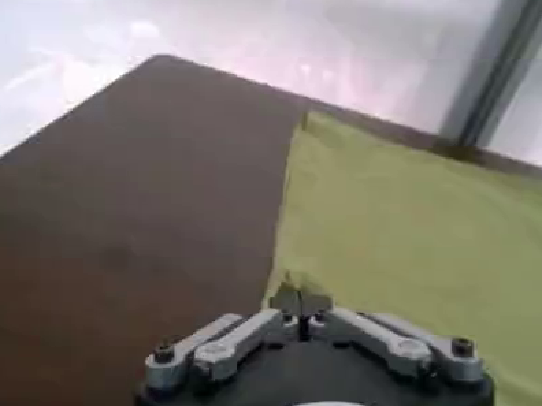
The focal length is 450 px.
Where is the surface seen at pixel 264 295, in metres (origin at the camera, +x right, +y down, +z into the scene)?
(-0.004, 0.069, 0.336)

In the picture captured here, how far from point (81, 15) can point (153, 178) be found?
55.3cm

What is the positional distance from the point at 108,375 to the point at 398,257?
0.856ft

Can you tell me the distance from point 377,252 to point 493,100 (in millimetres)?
534

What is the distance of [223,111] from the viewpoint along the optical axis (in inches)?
22.80

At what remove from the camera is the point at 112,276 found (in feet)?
1.051

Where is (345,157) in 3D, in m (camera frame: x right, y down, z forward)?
(0.089, -0.054, 0.534)

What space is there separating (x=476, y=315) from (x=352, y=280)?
105mm

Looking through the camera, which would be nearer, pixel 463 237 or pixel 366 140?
pixel 463 237

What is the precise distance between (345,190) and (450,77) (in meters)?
0.434

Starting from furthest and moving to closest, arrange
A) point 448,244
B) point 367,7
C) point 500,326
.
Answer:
point 367,7
point 448,244
point 500,326

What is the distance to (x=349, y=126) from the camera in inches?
23.21

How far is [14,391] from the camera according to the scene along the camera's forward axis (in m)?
0.242

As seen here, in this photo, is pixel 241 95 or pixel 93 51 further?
pixel 93 51

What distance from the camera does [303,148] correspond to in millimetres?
534

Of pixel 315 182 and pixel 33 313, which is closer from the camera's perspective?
pixel 33 313

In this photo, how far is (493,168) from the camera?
2.060 ft

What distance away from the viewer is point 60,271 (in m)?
0.314

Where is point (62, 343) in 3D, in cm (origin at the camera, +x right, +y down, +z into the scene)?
(-12.4, 8.3, 27.0)

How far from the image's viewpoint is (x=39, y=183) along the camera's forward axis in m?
0.386

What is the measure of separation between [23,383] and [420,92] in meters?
0.747

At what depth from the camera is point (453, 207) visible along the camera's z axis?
1.630ft

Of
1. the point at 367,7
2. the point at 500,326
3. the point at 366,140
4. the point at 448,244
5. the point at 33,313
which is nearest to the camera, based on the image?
the point at 33,313
